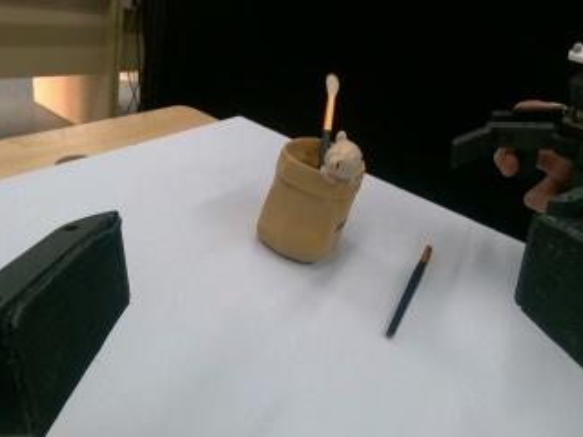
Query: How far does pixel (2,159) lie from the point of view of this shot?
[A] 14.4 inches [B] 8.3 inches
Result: A
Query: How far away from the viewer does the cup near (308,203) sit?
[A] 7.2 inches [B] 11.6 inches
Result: B
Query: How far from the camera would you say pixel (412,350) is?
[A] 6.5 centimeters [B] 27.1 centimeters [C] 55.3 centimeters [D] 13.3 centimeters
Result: B
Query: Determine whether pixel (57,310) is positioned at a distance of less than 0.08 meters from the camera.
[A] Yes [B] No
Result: A
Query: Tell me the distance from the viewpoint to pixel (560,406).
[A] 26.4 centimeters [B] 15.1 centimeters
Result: A
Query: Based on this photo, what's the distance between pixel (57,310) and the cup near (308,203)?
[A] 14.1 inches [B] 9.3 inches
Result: B
